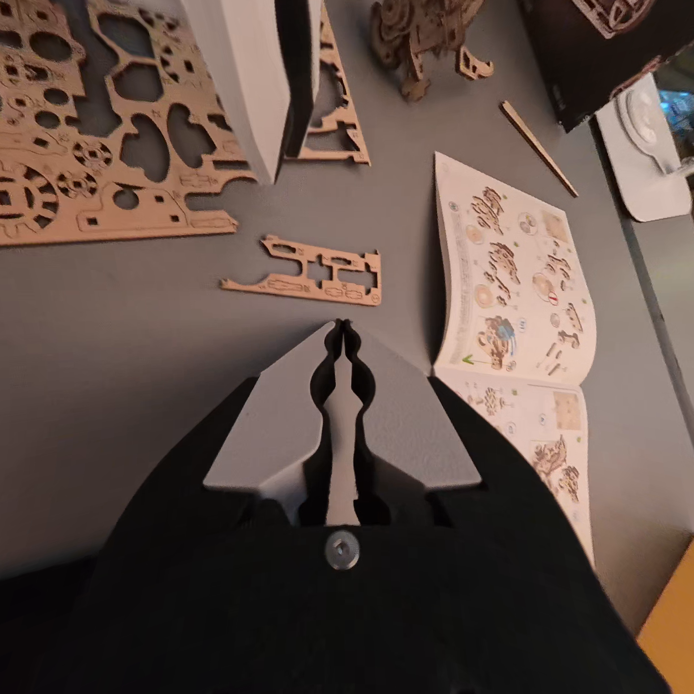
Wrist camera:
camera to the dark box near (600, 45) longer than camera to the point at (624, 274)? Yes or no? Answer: No
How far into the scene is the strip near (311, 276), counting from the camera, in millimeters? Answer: Its depth is about 154 mm.
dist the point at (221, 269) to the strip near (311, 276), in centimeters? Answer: Around 4.4 cm.
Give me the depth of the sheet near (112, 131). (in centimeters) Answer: Approximately 12.6 cm.
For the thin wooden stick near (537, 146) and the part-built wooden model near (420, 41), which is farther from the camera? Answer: The thin wooden stick is more distant.
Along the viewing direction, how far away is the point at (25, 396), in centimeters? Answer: Around 10.4 cm.
